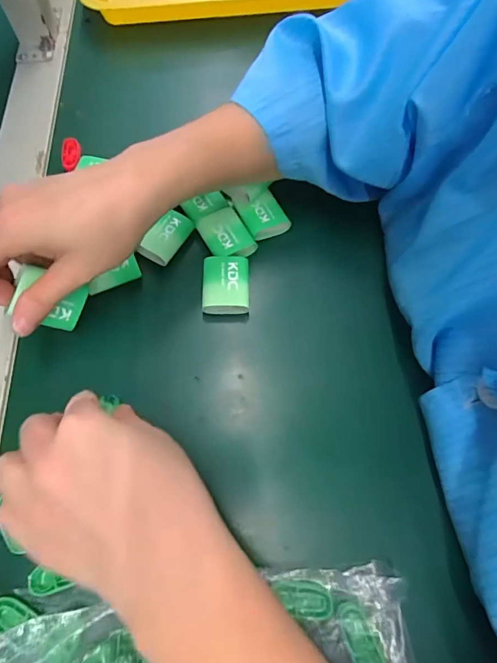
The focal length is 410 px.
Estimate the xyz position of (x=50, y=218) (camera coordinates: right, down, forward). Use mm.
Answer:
(-106, -62, 206)

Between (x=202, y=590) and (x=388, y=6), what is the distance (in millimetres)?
338

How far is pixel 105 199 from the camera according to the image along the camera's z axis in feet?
0.70

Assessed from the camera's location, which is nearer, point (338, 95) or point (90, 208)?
point (90, 208)

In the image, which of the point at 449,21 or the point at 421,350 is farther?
the point at 421,350

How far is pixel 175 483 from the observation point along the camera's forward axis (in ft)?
0.65

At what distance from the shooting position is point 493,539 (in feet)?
0.74

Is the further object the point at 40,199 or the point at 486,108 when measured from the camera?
the point at 486,108

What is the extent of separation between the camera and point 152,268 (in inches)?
12.38

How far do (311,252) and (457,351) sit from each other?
0.13 meters

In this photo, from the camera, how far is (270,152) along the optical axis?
26.5cm

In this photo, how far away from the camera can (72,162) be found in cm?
34.6

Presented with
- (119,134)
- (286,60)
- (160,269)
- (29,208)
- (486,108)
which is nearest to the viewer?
(29,208)

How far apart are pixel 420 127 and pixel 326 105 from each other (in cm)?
6.3

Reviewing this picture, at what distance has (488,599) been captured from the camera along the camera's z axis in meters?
0.22

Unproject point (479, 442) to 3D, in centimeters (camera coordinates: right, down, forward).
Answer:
(13.2, 6.0, 25.6)

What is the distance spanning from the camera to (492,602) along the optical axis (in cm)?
21.9

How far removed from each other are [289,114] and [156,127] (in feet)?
0.72

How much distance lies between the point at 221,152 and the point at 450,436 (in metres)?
0.22

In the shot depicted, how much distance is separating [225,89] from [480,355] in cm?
35.8

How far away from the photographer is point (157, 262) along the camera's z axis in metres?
0.31

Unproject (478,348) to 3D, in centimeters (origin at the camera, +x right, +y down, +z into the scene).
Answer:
(13.6, 0.6, 25.8)

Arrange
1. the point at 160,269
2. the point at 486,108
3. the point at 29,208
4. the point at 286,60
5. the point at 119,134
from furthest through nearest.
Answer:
the point at 119,134 > the point at 160,269 > the point at 286,60 > the point at 486,108 > the point at 29,208
